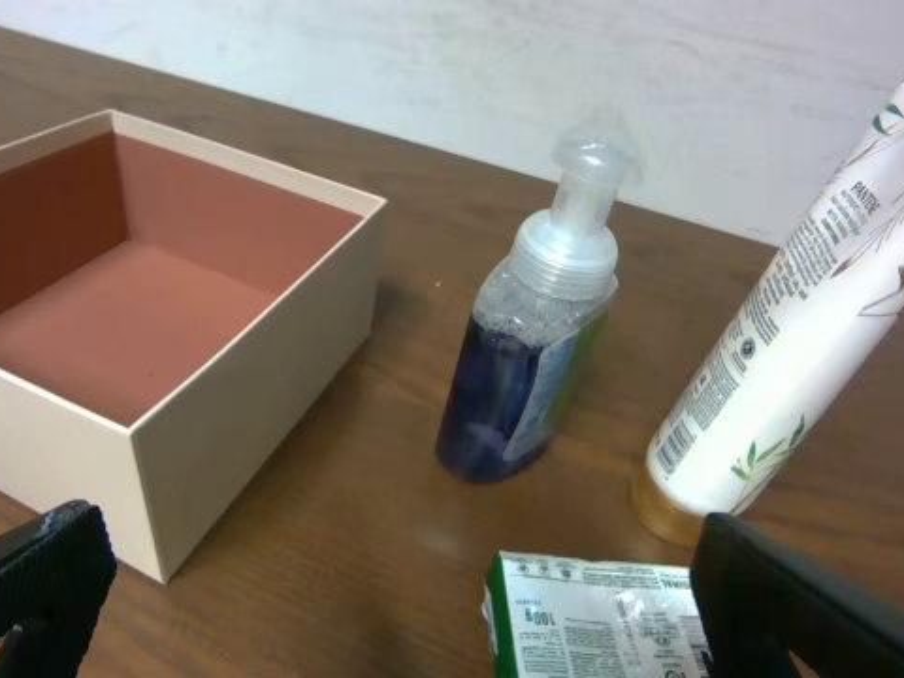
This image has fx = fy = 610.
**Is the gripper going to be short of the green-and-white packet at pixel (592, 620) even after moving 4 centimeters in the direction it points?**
yes

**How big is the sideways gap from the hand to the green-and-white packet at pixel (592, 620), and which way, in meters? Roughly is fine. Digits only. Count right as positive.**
+0.07

